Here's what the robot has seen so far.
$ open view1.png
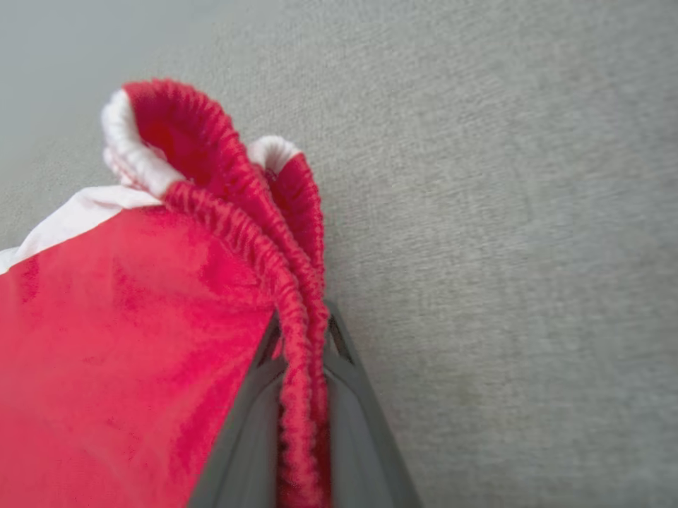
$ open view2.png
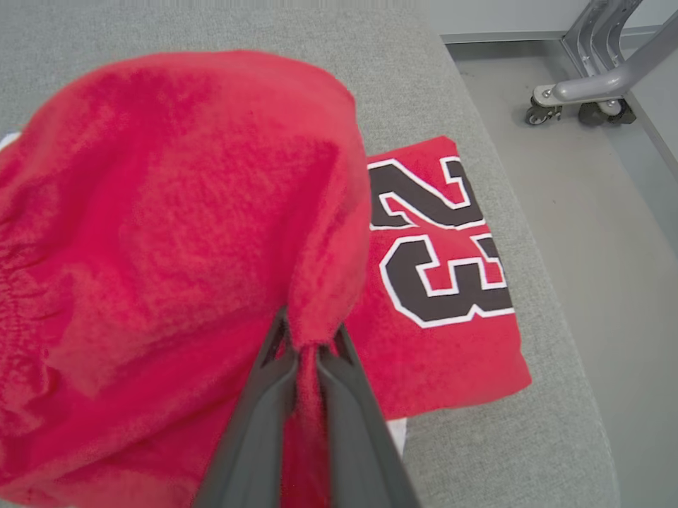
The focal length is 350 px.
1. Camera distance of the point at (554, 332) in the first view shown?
About 105 millimetres from the camera.
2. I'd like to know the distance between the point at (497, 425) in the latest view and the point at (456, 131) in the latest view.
approx 184 millimetres
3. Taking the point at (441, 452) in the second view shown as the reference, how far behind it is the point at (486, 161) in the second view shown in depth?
The point at (486, 161) in the second view shown sits 76 millimetres further back.
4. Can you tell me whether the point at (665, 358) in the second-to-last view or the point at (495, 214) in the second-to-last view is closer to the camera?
The point at (665, 358) in the second-to-last view.
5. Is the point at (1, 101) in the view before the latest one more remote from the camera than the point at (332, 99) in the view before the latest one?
Yes.
